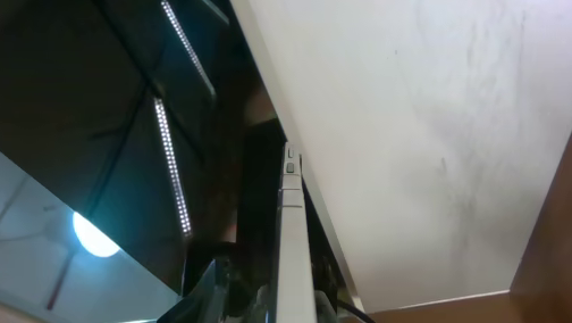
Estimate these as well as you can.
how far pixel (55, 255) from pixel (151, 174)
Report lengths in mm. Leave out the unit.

320

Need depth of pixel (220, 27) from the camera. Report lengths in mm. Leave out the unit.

435

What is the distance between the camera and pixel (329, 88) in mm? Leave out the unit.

452

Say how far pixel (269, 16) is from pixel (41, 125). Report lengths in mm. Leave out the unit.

387

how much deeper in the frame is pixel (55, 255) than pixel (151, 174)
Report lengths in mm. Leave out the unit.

126

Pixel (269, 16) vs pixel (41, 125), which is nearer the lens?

pixel (269, 16)

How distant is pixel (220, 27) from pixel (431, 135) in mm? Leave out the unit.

312

